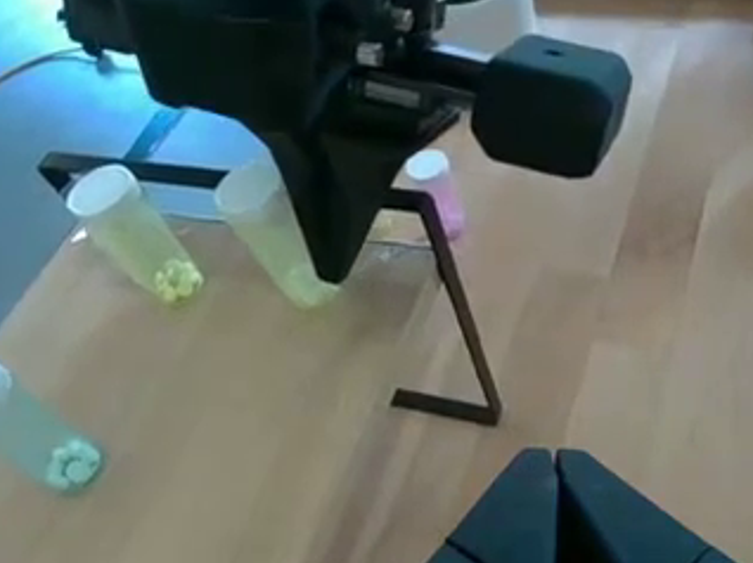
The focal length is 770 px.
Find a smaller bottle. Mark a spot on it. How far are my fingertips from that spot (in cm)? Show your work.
Where the fingertips would meet: pixel (554, 490), depth ≈ 11.0 cm
Smaller bottle: pixel (252, 197), depth ≈ 27.6 cm
Ahead = object depth - fingertip depth = 27.6 - 11.0 = 16.6 cm
Right of the fingertips ≈ -9.4 cm
Down from the fingertips ≈ -7.7 cm
Straight-line distance = √(ahead² + right² + down²) = √(16.6² + (-9.4)² + (-7.7)²) = 20.6 cm
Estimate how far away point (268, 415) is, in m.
0.295
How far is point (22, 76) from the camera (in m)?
2.428
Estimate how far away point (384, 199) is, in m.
0.299
